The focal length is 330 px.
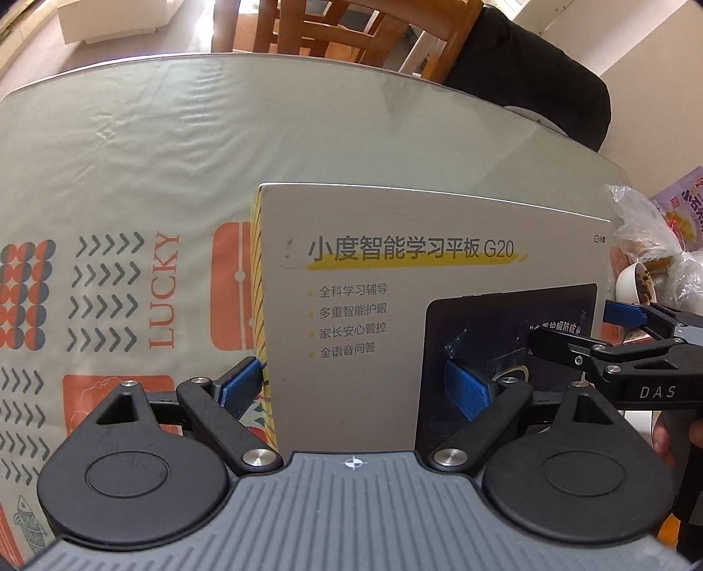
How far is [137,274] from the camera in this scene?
207 mm

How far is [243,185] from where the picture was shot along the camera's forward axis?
0.256 m

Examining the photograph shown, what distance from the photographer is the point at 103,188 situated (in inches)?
8.33

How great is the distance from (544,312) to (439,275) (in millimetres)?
79

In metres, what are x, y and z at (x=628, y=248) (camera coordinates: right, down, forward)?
(0.475, -0.058, 0.421)

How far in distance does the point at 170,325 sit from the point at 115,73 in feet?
1.027

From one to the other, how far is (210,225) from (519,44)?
1.872 ft

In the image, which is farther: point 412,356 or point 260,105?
point 260,105

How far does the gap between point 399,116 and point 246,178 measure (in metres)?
0.194

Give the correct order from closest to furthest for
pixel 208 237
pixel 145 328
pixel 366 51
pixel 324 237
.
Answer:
pixel 324 237 → pixel 145 328 → pixel 208 237 → pixel 366 51

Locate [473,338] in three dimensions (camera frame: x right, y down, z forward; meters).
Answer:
(0.056, 0.027, 0.146)

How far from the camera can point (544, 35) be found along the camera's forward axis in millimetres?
803

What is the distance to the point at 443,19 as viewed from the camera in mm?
383

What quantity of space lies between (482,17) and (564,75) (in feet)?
0.751

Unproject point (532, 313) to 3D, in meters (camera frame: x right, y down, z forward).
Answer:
(0.096, 0.017, 0.159)

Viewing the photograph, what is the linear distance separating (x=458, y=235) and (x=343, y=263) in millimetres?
53

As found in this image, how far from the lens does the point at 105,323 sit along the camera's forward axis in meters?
0.188

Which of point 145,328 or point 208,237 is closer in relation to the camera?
point 145,328

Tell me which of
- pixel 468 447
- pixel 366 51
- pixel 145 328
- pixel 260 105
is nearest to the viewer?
pixel 468 447

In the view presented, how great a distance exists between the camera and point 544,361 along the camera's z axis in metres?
0.167

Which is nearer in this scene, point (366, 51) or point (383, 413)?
point (383, 413)

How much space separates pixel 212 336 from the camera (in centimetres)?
21.6

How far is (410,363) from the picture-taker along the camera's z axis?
135 mm
